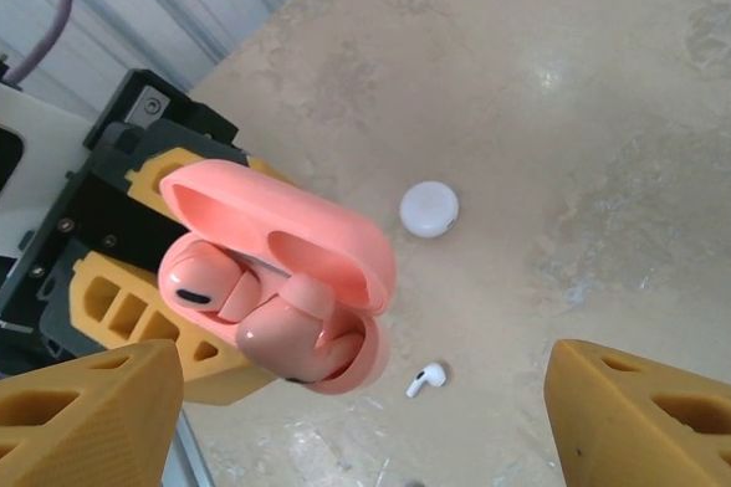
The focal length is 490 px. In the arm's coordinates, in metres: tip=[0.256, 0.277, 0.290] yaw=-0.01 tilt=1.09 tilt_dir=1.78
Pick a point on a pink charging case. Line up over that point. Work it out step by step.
Pink charging case: pixel (291, 230)
Going straight down, the gripper lands at: (532, 460)
Gap right in the picture ≈ -0.008 m
Gap up in the picture ≈ 0.023 m
Picture right, in the arm's axes = (cos(yaw), sin(yaw)) = (cos(-0.01), sin(-0.01)) = (1.000, -0.010)
Picture up, in the arm's axes = (-sin(yaw), cos(yaw)) = (0.010, 1.000)
Move = gap right × picture right + gap up × picture up = -0.008 × (1.000, -0.010) + 0.023 × (0.010, 1.000) = (-0.008, 0.023) m
Target = tip + move = (0.256, 0.277) + (-0.008, 0.023) = (0.248, 0.300) m
Distance to move = √((-0.008)² + 0.023²) = 0.024 m
Lined up before the move (within 0.02 m)? 0.024 ≥ 0.02, so no
